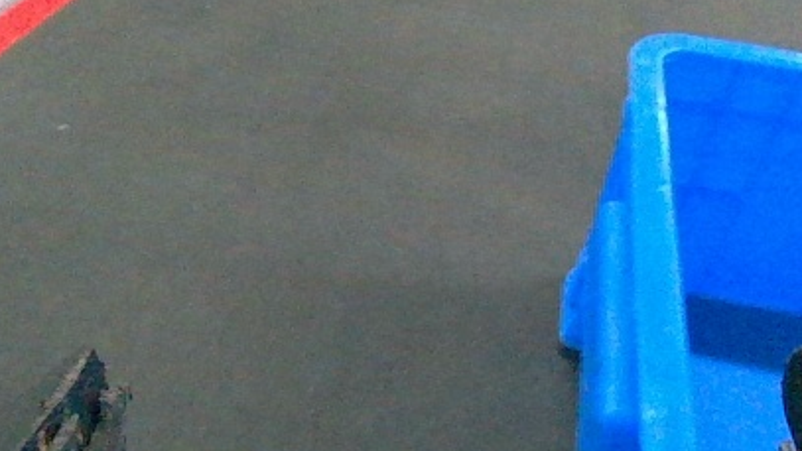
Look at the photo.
[request] Would you say the box at 793,199 is less than 80 cm from the gripper's fingertips?
Options: Yes | No
[reply] Yes
